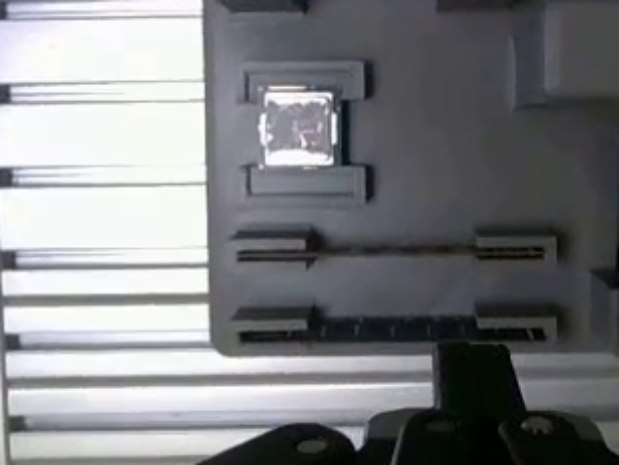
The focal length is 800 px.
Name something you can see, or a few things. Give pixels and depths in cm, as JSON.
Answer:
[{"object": "ram", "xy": [396, 325], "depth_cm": 36.8}]

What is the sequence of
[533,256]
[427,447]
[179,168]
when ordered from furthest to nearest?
1. [179,168]
2. [533,256]
3. [427,447]

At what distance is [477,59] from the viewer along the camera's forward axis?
13.76 inches

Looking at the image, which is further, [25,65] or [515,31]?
[25,65]

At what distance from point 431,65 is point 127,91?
142 mm

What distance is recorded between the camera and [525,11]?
1.132ft

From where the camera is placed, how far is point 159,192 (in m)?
0.39

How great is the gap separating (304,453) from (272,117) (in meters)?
0.25

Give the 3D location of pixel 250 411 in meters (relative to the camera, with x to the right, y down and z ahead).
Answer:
(-0.027, 0.085, 0.396)

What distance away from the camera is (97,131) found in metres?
0.39

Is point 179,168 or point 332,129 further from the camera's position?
point 179,168

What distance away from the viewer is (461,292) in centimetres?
36.4

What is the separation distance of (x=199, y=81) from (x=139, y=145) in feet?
0.14

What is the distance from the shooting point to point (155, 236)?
1.274 feet

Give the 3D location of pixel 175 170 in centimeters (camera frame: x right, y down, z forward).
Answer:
(-6.2, -3.0, 38.2)

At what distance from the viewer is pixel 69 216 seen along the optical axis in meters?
0.39

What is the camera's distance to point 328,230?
1.208 feet
